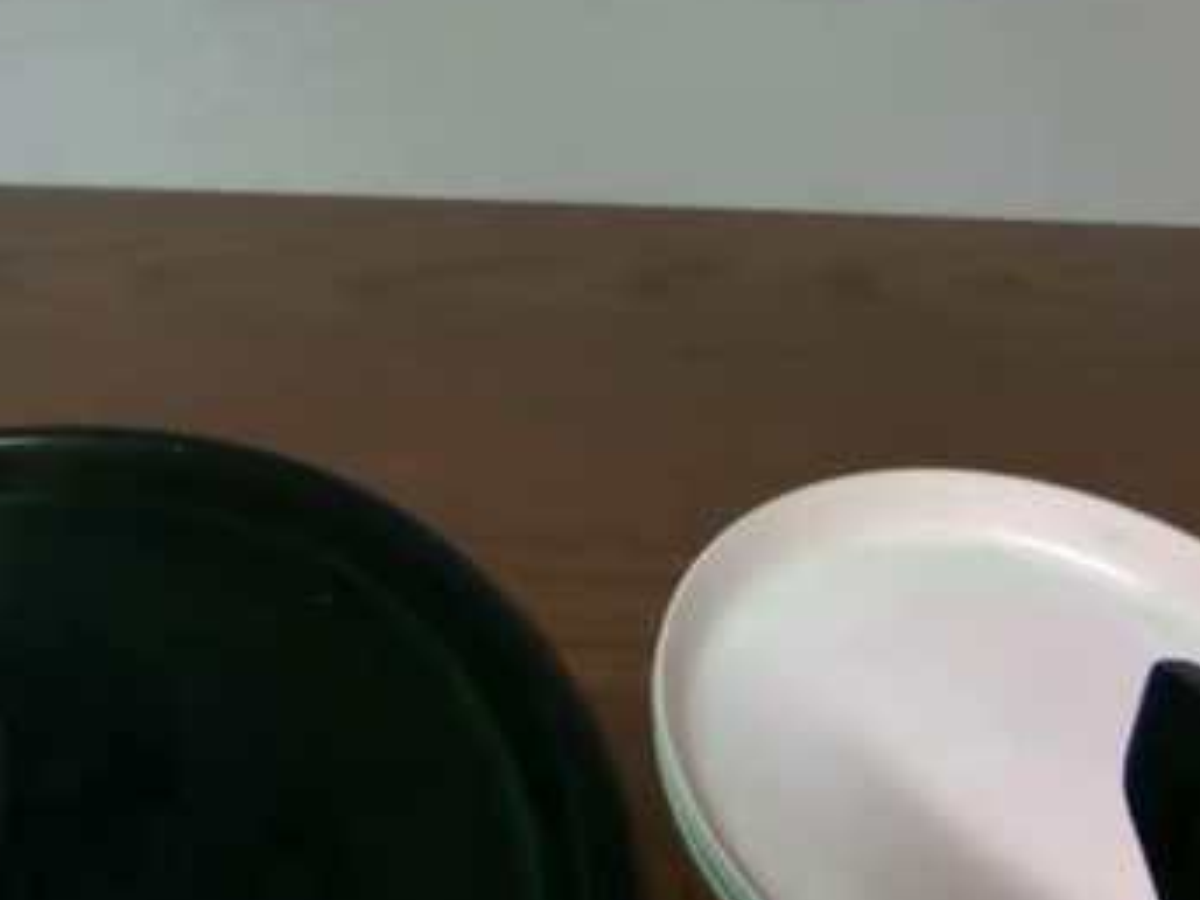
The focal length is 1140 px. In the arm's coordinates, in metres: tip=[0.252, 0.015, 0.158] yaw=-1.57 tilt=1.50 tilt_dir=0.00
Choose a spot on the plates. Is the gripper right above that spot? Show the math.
Plates: at (977, 670)
Spot straight below the gripper: below the picture
Gap right in the picture: about 0.118 m
Gap up in the picture: about 0.172 m
Picture right, in the arm's axes = (cos(yaw), sin(yaw)) = (cos(-1.57), sin(-1.57)) = (0.001, -1.000)
Picture up, in the arm's axes = (-sin(yaw), cos(yaw)) = (1.000, 0.001)
Move = gap right * picture right + gap up * picture up = 0.118 * (0.001, -1.000) + 0.172 * (1.000, 0.001) = (0.172, -0.118) m
Target = tip + move = (0.252, 0.015) + (0.172, -0.118) = (0.424, -0.103) m
Distance to move = sqrt(0.172^2 + (-0.118)^2) = 0.209 m
Lined up (within 0.02 m)? 0.209 >= 0.02, so no
